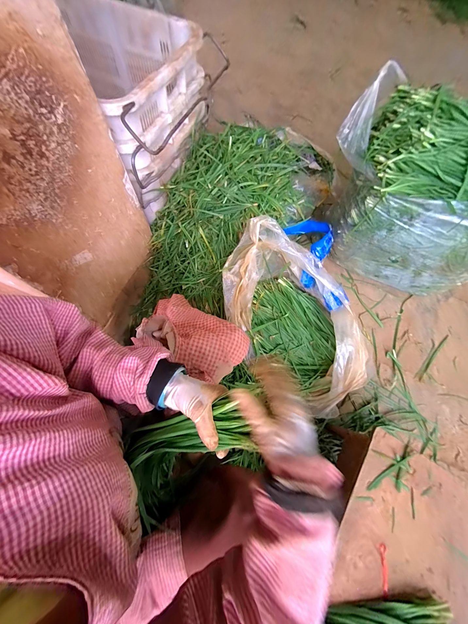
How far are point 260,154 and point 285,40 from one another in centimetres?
142.1

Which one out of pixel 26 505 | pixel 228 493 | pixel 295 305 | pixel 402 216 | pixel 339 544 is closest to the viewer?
pixel 26 505

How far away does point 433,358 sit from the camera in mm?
821

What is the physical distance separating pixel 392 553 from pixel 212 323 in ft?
1.883

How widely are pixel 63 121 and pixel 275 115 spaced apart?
124.6 cm

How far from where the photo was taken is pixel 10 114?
0.322 m

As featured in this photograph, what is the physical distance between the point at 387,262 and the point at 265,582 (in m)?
0.837

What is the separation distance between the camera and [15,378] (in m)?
0.180

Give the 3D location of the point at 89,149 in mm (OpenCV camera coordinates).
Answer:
(-304, -341, 460)

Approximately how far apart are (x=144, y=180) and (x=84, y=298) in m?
0.374

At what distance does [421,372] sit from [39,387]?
1057 millimetres

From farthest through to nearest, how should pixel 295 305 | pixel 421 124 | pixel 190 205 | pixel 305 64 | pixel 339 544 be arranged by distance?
pixel 305 64, pixel 295 305, pixel 190 205, pixel 421 124, pixel 339 544

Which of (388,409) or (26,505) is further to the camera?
(388,409)

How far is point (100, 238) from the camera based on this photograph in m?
0.568

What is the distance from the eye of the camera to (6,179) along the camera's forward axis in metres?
0.338

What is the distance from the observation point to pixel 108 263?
0.628 meters

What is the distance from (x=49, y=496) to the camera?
17.4 cm

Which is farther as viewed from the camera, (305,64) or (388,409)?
(305,64)

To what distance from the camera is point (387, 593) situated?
0.400 m

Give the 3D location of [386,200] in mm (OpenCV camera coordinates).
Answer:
(392, -287, 563)

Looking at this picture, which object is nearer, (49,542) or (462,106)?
(49,542)

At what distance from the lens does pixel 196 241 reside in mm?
832

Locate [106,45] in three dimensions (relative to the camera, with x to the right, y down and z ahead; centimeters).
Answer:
(-41.5, -86.8, 71.3)
